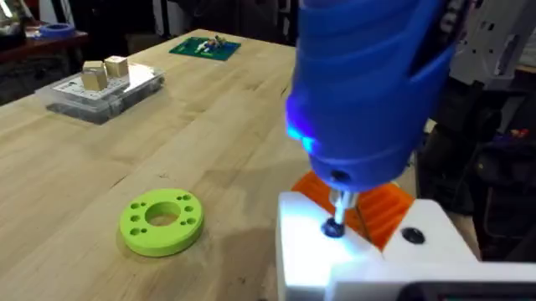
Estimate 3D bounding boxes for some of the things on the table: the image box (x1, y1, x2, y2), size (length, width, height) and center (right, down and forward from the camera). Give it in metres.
1. lime green ring: [120, 189, 204, 257], [0.085, 0.082, 0.021], [-0.117, 0.081, 0.339] m

